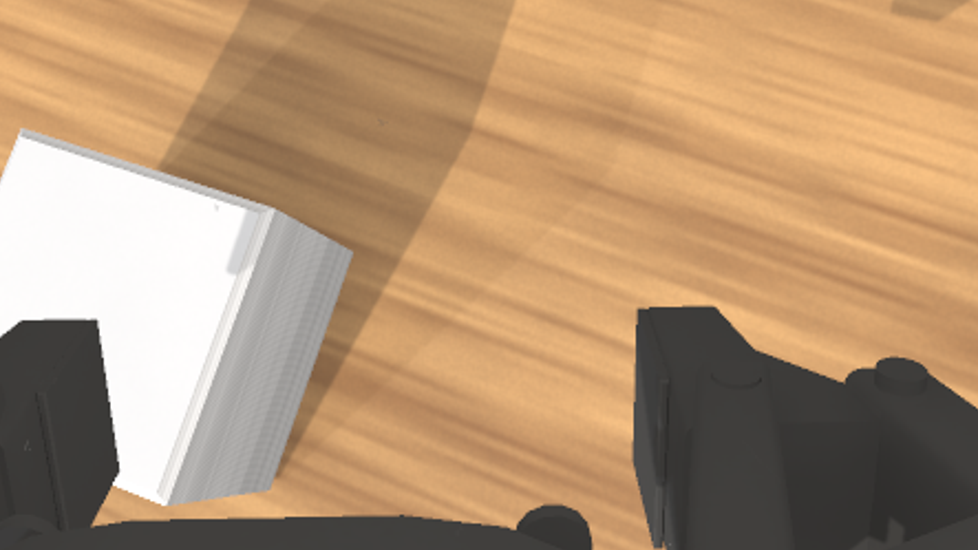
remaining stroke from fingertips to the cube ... 24 millimetres
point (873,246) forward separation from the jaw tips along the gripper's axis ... 50 millimetres
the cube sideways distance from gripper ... 30 millimetres to the left
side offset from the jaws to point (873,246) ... 74 millimetres to the right
